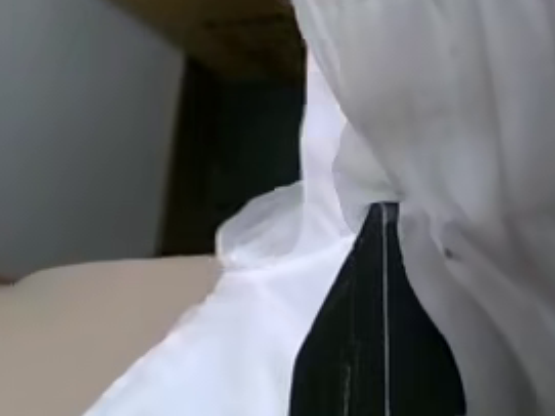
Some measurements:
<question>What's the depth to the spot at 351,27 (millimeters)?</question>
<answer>68 mm</answer>
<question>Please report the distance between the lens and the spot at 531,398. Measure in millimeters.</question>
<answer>64 mm</answer>
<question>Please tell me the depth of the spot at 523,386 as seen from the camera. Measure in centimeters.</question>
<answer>6.4 cm</answer>
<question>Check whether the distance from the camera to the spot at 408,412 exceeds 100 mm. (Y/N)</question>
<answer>N</answer>
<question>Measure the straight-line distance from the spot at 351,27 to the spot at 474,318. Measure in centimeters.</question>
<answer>2.6 cm</answer>
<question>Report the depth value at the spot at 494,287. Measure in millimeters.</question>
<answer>66 mm</answer>
